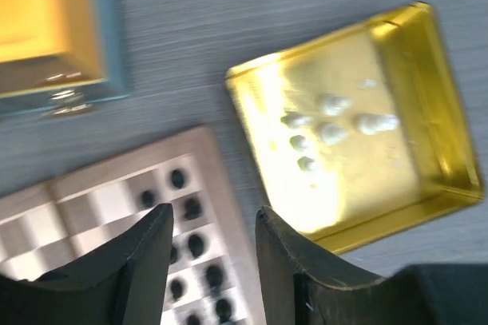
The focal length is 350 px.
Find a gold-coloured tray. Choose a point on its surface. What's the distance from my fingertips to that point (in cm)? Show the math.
Where the fingertips would meet: pixel (211, 213), depth ≈ 14.9 cm
Gold-coloured tray: pixel (398, 176), depth ≈ 32.5 cm
Forward = object depth − fingertip depth = 32.5 − 14.9 = 17.6 cm
Right of the fingertips ≈ 17.2 cm
Down from the fingertips ≈ -1.3 cm
Distance = √(forward² + right² + down²) = √(17.6² + 17.2² + (-1.3)²) = 24.6 cm
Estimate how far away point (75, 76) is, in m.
0.22
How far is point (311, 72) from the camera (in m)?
0.32
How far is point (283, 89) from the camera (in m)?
0.32
